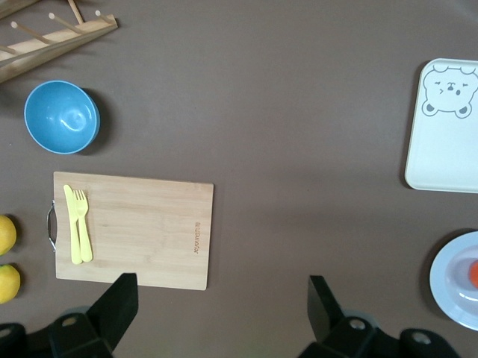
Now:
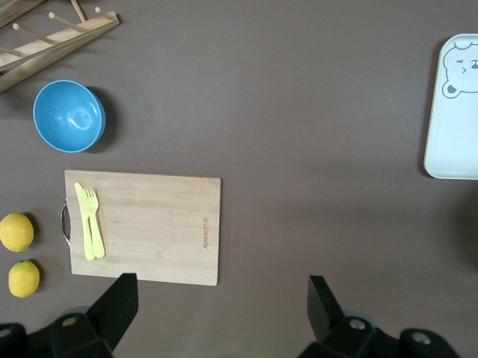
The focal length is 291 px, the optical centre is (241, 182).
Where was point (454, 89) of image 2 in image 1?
[432, 108]
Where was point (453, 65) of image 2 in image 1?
[432, 86]
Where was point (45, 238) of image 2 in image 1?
[28, 241]
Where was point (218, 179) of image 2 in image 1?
[211, 185]
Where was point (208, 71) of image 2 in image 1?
[204, 79]
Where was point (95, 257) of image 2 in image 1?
[82, 261]
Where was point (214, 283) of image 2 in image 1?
[203, 288]
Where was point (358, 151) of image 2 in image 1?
[345, 162]
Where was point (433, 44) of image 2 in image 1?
[415, 65]
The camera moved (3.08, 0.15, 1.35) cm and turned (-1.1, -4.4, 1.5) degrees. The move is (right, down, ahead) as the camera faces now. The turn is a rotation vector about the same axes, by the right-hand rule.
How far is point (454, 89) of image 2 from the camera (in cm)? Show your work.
Same point in image 1: (432, 108)
Lens distortion: small
Without the rotation = (432, 108) rotated by (1.1, 4.4, -1.5) degrees = (465, 92)
Shift in x = 465 - 454 = 11 px
Pixels from centre = 465 - 241 = 224 px
Depth = (focal length * move right - pixels from centre * move ahead) / shift = (291 * 3.08 - 224 * 1.35) / 11 = (896.28 - 302.4) / 11 = 593.88 / 11 = 54.0 cm
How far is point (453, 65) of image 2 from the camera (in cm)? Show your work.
Same point in image 1: (432, 86)
Lens distortion: small
Without the rotation = (432, 86) rotated by (1.1, 4.4, -1.5) degrees = (464, 69)
Shift in x = 464 - 453 = 11 px
Pixels from centre = 464 - 241 = 223 px
Depth = (focal length * move right - pixels from centre * move ahead) / shift = (291 * 3.08 - 223 * 1.35) / 11 = (896.28 - 301.05) / 11 = 595.23 / 11 = 54.1 cm
